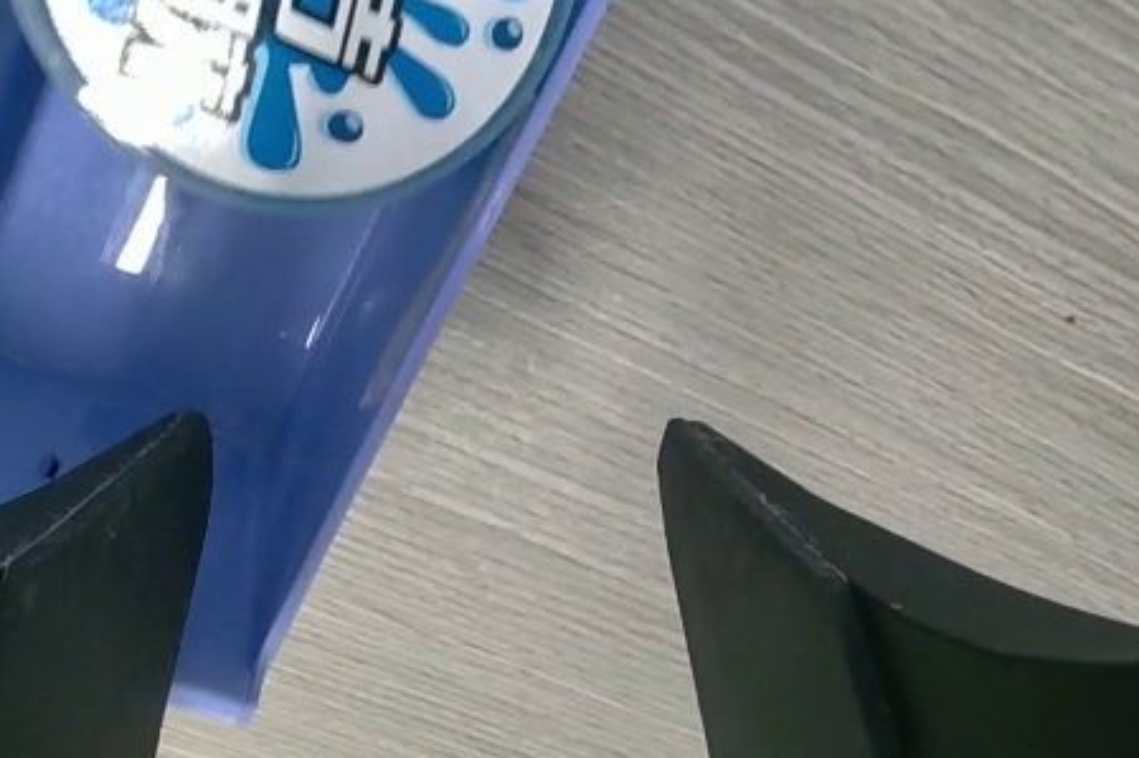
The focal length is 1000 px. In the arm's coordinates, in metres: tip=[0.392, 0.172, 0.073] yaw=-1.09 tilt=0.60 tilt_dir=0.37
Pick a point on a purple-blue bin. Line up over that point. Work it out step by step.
Purple-blue bin: pixel (19, 297)
Going straight down, the gripper lands at: (412, 333)
Gap right in the picture ≈ -0.077 m
Gap up in the picture ≈ 0.008 m
Picture right, in the arm's axes = (cos(yaw), sin(yaw)) = (cos(-1.09), sin(-1.09)) = (0.462, -0.887)
Picture up, in the arm's axes = (-sin(yaw), cos(yaw)) = (0.887, 0.462)
Move = gap right × picture right + gap up × picture up = -0.077 × (0.462, -0.887) + 0.008 × (0.887, 0.462) = (-0.028, 0.072) m
Goal = tip + move = (0.392, 0.172) + (-0.028, 0.072) = (0.364, 0.244) m
Distance to move = √((-0.028)² + 0.072²) = 0.077 m
Lined up to begin with (within 0.02 m)? 0.077 ≥ 0.02, so no
